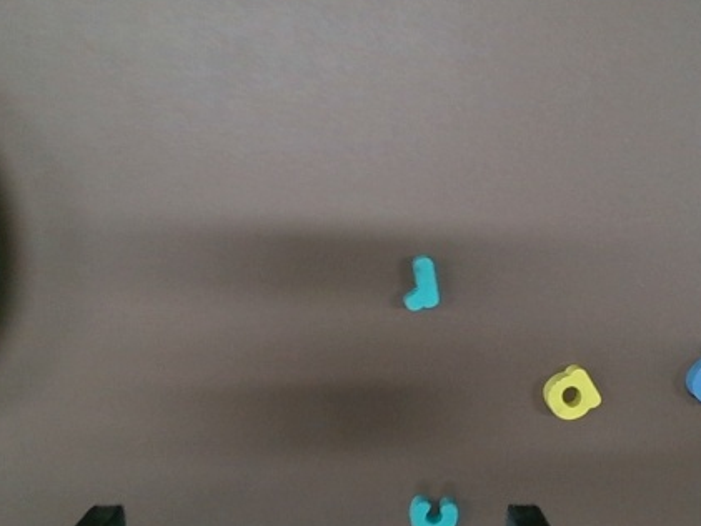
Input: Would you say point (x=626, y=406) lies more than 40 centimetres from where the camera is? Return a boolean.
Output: False
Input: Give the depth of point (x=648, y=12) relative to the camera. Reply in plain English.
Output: 30.2 centimetres or so.
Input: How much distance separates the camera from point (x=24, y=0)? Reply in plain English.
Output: Point (x=24, y=0) sits about 28.7 centimetres away.
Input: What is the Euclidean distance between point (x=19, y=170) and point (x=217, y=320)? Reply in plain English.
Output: 11.4 centimetres or so.
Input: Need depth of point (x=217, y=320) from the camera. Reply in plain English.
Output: Roughly 31.9 centimetres.
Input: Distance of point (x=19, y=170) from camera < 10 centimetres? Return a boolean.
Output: False
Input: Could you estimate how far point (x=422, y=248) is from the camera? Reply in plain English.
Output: Roughly 31.8 centimetres.
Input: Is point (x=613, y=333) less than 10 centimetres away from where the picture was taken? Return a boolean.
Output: False
